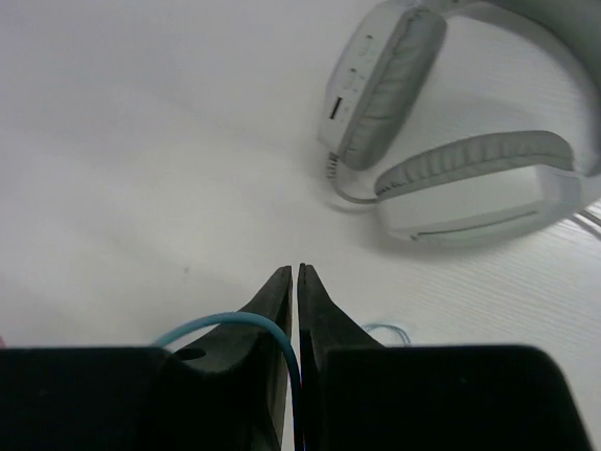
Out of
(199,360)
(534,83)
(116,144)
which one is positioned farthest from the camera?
(116,144)

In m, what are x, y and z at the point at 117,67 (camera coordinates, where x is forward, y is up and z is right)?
(0.415, 0.159, -0.184)

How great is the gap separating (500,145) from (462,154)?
19mm

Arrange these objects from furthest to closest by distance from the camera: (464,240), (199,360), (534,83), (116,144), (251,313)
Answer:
(116,144) → (534,83) → (464,240) → (251,313) → (199,360)

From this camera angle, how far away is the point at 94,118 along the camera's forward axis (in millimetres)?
418

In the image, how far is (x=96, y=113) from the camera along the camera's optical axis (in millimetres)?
417

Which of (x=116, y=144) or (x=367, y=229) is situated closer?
(x=367, y=229)

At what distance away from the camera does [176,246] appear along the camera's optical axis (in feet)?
1.226

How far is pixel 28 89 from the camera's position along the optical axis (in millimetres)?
450

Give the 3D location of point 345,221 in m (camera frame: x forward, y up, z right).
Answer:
(0.329, 0.003, 0.036)

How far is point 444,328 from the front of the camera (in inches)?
11.73

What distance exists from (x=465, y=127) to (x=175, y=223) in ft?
0.847

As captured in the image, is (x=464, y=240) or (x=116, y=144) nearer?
(x=464, y=240)

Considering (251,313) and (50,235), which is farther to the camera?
(50,235)

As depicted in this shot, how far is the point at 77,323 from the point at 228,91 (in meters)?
0.263

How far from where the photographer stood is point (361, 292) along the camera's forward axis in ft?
1.047

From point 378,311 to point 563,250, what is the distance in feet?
0.446

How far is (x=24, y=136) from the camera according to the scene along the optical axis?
0.445 meters

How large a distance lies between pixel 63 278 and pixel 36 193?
0.098m

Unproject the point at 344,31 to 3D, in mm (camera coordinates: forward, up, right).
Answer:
(345, 163, 37)

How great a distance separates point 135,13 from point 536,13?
36.5cm

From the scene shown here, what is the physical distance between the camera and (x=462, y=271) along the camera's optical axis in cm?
29.8

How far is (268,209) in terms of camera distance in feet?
1.147
